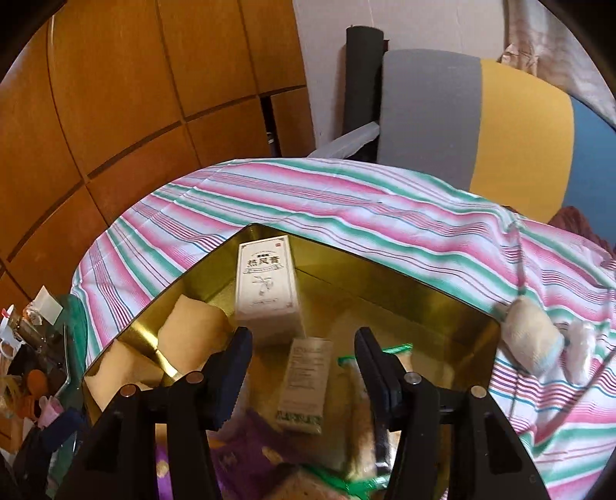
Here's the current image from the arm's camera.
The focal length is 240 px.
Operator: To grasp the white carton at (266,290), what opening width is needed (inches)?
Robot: 2.0 inches
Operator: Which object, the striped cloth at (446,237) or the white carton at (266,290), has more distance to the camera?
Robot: The striped cloth
